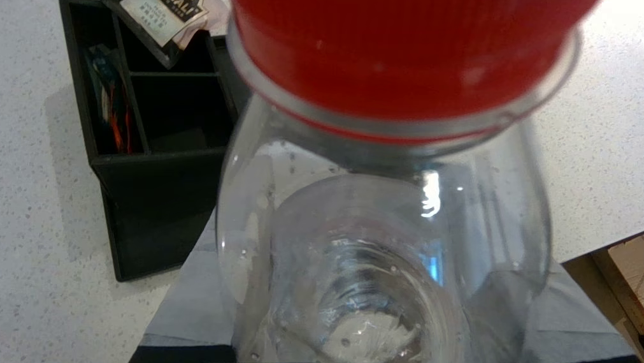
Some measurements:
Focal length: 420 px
Q1. How much distance separates the camera from the spot at 616,130?
A1. About 56.1 cm

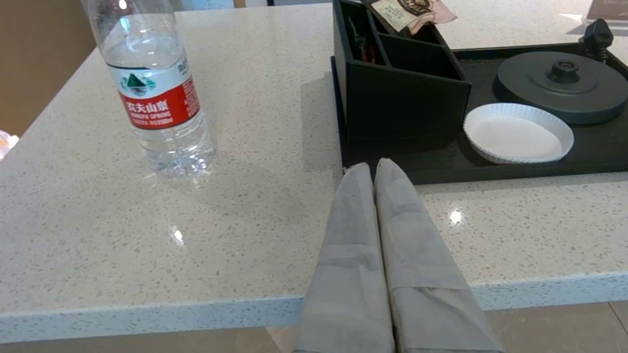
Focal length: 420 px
Q2. How much distance separates the camera from the spot at 130,306?
A2. About 31.5 cm

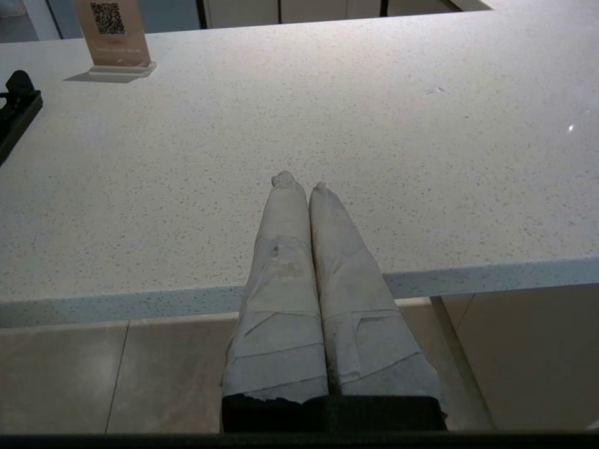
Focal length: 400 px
Q3. How much distance separates the camera from the spot at 279,129?
A3. About 48.0 cm

